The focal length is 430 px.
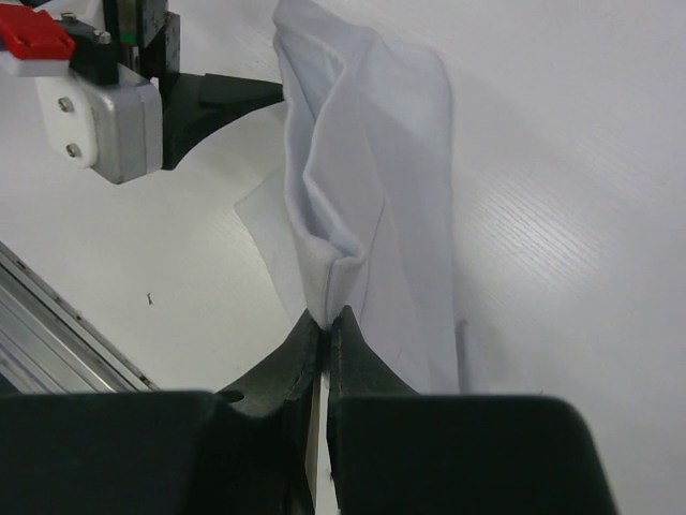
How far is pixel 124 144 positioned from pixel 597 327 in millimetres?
334

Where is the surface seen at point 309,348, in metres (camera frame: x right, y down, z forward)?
(-0.009, 0.021, 0.102)

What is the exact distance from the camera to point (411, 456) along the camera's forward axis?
31 mm

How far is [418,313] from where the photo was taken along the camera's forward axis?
34.4 centimetres

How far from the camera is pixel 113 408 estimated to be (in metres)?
0.033

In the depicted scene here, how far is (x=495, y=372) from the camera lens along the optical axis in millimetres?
343

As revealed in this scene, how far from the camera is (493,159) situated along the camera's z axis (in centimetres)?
32.6

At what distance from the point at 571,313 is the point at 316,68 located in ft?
0.854

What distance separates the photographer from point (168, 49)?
0.838ft

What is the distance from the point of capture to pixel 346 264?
0.430 ft

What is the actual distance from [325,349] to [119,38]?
19.1 cm

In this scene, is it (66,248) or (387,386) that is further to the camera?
(66,248)

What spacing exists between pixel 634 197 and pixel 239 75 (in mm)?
332

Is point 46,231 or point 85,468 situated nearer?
point 85,468

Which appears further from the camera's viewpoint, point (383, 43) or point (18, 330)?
point (18, 330)

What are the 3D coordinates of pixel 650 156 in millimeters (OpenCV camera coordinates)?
(218, -75, 299)

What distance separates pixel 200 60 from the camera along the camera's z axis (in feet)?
1.248
